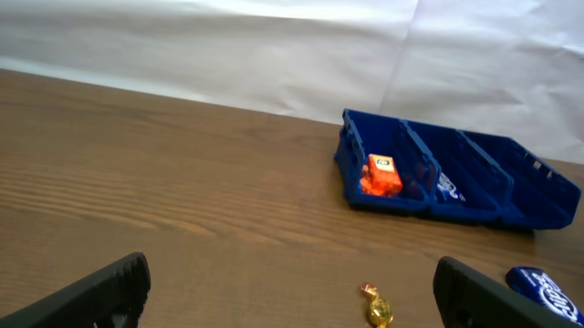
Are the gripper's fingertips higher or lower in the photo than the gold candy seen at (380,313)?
Higher
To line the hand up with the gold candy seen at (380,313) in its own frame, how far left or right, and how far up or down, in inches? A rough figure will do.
Right 3 in, then down 6 in
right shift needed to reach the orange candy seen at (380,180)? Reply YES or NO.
YES
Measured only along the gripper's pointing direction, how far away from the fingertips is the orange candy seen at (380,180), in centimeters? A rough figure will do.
27 cm
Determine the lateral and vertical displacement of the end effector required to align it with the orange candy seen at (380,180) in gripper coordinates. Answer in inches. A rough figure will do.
Right 4 in, then down 5 in
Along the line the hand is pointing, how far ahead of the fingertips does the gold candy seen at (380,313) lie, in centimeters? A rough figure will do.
11 cm
